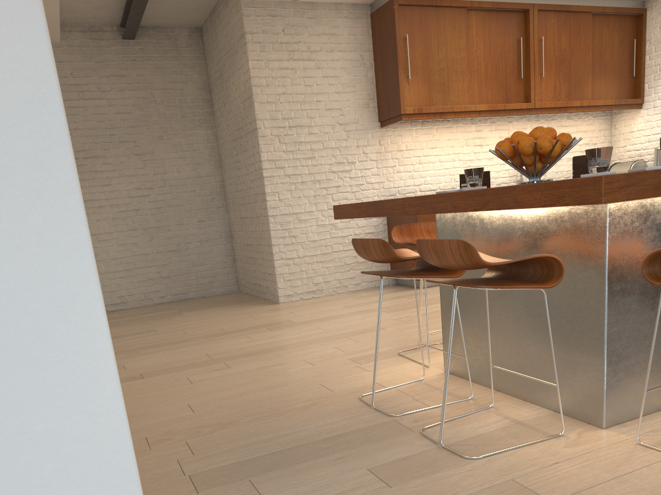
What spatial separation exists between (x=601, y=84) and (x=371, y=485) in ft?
21.6

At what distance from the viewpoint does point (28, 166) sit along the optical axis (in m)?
1.16

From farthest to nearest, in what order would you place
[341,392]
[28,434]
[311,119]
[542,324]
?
1. [311,119]
2. [341,392]
3. [542,324]
4. [28,434]

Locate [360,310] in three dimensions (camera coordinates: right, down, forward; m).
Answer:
(0.27, 0.56, 5.07)

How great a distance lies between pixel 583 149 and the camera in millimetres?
7534

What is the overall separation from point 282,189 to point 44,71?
187 inches

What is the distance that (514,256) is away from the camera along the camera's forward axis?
246 cm

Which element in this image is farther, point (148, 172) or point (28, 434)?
point (148, 172)

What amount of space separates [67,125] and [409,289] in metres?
5.07

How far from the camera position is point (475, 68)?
6356 mm

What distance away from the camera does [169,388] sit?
127 inches

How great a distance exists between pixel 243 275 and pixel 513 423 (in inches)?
203

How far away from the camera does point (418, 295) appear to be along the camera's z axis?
5.56 m

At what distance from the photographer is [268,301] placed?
6188 mm

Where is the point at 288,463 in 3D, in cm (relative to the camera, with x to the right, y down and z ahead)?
(-16, 80, 205)

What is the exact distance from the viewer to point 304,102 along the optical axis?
6.00 meters

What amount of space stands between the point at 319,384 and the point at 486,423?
104cm

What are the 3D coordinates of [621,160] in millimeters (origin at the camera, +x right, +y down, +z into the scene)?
(3657, -1069, 7589)

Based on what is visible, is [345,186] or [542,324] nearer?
[542,324]

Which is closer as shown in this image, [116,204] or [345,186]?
[345,186]

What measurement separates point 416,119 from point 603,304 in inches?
185

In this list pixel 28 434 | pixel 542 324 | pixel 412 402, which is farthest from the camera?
pixel 412 402

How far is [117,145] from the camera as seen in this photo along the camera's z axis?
6754mm
